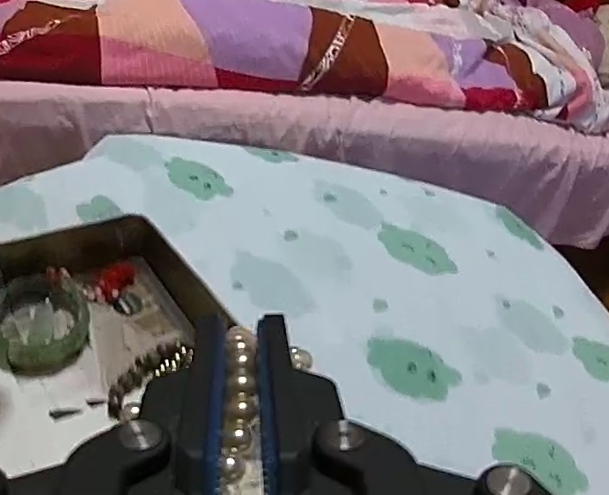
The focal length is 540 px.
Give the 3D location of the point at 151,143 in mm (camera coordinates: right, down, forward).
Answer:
(-140, -95, 475)

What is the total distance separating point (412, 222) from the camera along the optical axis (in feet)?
1.521

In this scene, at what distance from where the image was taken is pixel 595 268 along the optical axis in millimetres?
1484

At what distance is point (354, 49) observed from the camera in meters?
1.023

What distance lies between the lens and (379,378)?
1.094 feet

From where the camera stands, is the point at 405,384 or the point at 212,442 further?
the point at 405,384

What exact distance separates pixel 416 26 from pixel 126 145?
36.82 inches

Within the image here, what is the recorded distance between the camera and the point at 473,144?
3.544ft

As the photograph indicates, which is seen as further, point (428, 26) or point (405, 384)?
point (428, 26)

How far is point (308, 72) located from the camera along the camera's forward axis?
0.985 metres

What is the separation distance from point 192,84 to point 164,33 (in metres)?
0.109

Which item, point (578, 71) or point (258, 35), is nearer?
point (258, 35)

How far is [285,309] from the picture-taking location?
0.362 m

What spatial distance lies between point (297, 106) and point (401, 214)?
565 mm

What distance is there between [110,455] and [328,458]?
0.033 m

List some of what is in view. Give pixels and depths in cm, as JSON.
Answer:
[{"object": "tin box", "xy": [40, 245], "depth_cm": 29.8}]

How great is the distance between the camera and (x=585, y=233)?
1318 millimetres

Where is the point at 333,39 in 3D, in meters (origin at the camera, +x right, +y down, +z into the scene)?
(0.065, -0.407, 1.010)
